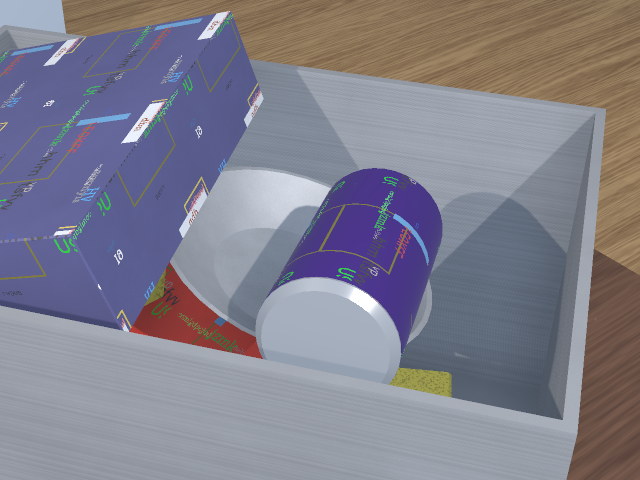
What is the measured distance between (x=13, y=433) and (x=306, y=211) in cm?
21.8

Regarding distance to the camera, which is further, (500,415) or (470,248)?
(470,248)

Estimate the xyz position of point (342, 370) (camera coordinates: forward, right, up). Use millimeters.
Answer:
(439, 10, -57)

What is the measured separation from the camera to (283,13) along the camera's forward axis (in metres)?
3.259

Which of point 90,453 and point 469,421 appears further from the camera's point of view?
point 90,453

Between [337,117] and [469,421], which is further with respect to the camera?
[337,117]

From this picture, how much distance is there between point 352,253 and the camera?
442mm

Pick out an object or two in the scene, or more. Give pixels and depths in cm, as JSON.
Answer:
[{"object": "box", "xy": [113, 160], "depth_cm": 45.3}]

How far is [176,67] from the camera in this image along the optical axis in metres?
0.519

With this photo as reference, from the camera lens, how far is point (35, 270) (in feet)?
1.408

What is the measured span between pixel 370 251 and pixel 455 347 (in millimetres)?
262

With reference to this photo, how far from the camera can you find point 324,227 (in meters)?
0.469

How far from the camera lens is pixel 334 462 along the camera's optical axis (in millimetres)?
408

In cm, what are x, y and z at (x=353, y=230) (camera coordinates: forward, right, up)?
(46.0, 1.5, 0.4)

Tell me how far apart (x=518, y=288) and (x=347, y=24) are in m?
2.649

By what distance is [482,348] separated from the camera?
684 mm

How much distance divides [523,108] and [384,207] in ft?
0.460

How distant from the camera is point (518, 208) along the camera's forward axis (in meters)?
0.614
